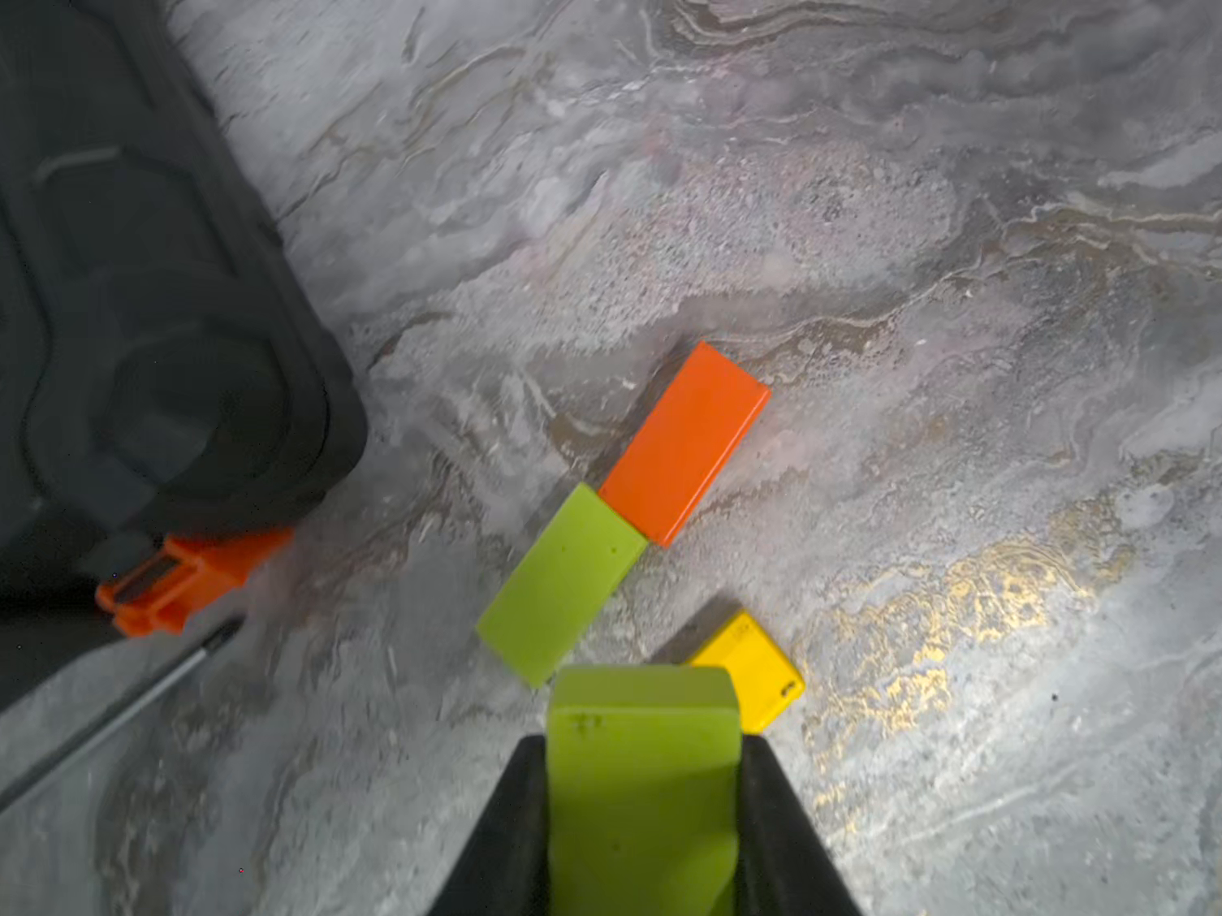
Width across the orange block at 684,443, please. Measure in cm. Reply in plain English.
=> Measured across, the orange block at 684,443 comes to 2.9 centimetres.
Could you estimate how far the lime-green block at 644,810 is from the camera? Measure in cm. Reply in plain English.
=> Looking through the camera, the lime-green block at 644,810 is about 8.0 centimetres away.
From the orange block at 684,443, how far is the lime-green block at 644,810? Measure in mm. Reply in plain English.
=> The Euclidean distance from the orange block at 684,443 to the lime-green block at 644,810 measures 113 millimetres.
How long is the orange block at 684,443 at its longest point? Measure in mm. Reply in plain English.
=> The length of the orange block at 684,443 is about 60 millimetres.
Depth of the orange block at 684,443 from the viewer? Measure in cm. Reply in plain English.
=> The orange block at 684,443 is at a depth of 17.9 centimetres.
